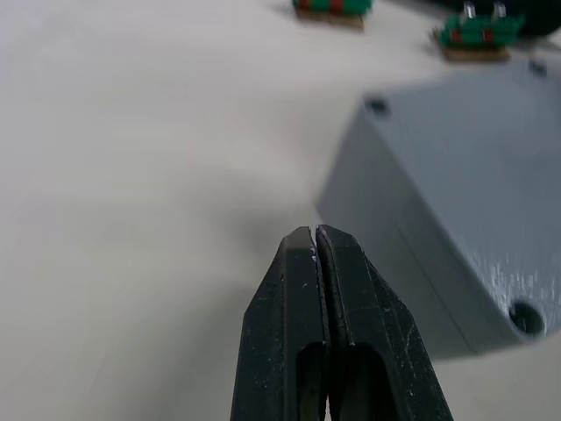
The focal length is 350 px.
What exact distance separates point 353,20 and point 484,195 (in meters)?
0.17

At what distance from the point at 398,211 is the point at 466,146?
27mm

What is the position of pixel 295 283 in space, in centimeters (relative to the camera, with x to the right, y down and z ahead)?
(0.3, 1.4, 6.6)

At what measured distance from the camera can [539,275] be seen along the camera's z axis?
0.08 m

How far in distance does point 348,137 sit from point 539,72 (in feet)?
0.24

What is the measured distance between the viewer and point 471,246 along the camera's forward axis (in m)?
0.08

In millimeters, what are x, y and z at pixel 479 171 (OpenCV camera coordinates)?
(53, -10, 92)

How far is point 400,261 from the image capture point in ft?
0.32

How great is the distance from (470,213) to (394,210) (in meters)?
0.02

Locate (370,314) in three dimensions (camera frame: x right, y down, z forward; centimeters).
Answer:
(1.6, 1.8, 6.1)

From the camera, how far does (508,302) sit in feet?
0.24

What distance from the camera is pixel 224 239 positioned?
125 millimetres

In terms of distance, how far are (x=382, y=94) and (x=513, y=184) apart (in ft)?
0.14

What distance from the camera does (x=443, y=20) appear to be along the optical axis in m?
0.23

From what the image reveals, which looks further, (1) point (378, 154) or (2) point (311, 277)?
(1) point (378, 154)

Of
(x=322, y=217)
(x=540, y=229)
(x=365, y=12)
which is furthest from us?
(x=365, y=12)

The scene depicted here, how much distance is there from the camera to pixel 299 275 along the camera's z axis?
0.07 metres

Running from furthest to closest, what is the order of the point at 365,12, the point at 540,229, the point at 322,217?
the point at 365,12, the point at 322,217, the point at 540,229

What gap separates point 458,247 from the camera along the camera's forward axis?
8.0 cm

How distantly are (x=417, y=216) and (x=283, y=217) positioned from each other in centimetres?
5.8

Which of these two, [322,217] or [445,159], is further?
[322,217]

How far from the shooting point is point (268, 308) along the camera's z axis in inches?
2.51
